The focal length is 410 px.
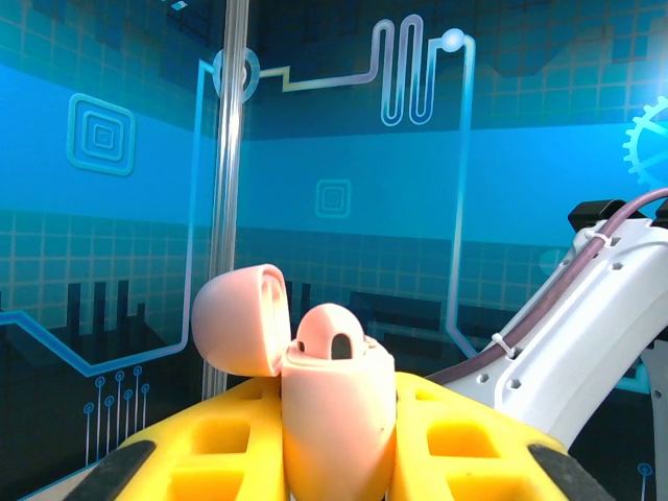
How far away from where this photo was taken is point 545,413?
20.6cm

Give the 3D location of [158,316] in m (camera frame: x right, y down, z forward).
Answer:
(-0.340, 0.129, 0.782)

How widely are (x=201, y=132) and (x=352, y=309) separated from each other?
0.481 metres

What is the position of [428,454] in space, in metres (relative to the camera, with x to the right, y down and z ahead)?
(0.014, 0.031, 0.061)

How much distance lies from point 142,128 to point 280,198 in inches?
11.30

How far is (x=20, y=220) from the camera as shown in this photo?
56.0cm

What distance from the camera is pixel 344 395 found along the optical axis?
0.065 meters

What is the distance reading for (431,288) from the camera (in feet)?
2.367

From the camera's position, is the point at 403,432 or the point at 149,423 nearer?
the point at 403,432

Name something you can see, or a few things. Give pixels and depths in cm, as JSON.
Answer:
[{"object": "smooth satin pink plastic case", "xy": [334, 407], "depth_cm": 6.4}]

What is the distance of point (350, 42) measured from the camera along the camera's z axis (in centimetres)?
78.1

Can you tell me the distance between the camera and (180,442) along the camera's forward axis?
0.064m

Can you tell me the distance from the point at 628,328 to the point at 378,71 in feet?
2.156

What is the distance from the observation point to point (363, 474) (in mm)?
66

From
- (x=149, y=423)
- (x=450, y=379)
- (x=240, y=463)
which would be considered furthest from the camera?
(x=149, y=423)

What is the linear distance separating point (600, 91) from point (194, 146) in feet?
2.382

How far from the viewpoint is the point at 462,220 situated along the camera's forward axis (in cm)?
69.6

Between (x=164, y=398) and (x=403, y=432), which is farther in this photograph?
(x=164, y=398)
